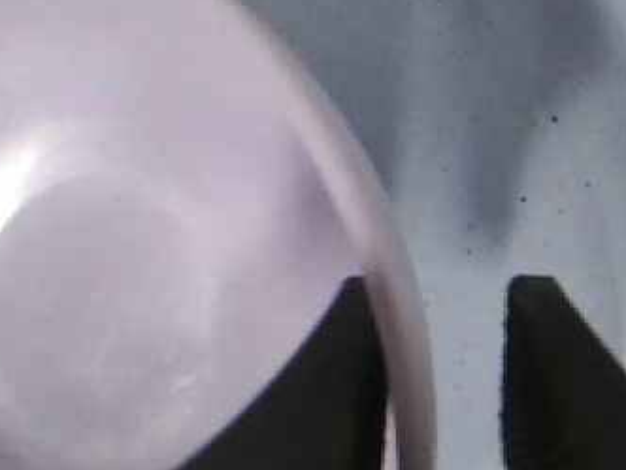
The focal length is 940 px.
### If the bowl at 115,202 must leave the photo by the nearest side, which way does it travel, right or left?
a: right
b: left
b: left

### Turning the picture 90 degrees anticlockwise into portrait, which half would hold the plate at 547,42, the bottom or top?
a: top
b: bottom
a: top

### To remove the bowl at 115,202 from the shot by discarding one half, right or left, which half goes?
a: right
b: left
b: left

